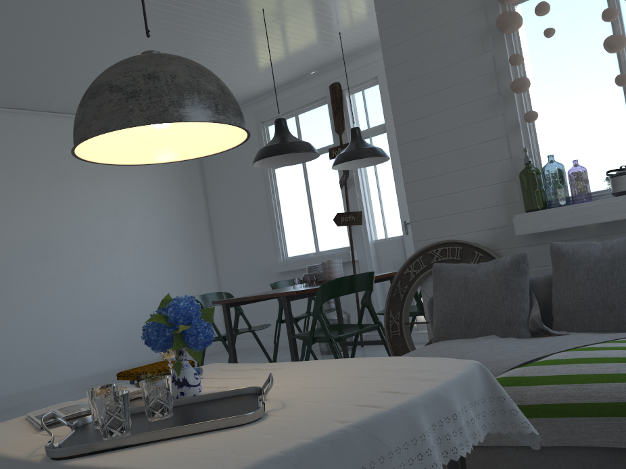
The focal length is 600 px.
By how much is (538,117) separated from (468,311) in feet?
4.57

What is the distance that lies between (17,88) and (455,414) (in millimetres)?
6926

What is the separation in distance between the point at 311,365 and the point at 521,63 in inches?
98.7

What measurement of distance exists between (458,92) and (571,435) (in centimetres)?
255

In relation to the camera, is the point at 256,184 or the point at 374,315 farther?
the point at 256,184

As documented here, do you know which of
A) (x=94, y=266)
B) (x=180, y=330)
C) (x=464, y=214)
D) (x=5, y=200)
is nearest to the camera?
(x=180, y=330)

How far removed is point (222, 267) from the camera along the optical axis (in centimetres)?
964

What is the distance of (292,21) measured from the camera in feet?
20.7

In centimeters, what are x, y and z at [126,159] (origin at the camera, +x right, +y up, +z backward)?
(-71, 29, -230)

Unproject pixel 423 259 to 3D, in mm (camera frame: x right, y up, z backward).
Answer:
(809, -185, -4379)

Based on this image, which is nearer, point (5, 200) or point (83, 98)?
point (83, 98)

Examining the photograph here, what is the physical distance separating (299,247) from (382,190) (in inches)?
64.7

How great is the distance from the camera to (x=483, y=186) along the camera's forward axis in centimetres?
411

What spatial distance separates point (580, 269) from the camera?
3.20 meters

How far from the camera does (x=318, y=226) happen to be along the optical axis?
8319 millimetres

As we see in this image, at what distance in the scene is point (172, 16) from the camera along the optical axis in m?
5.77

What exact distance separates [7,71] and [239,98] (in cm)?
315

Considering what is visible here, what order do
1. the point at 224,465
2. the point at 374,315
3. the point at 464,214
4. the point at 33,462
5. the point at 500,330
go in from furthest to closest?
the point at 374,315, the point at 464,214, the point at 500,330, the point at 33,462, the point at 224,465

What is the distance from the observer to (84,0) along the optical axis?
521cm

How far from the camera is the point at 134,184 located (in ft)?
29.0

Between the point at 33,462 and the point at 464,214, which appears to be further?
the point at 464,214

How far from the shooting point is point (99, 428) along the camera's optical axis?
5.31 ft

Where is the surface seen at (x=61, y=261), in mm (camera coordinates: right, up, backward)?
(-3292, -358, -7871)
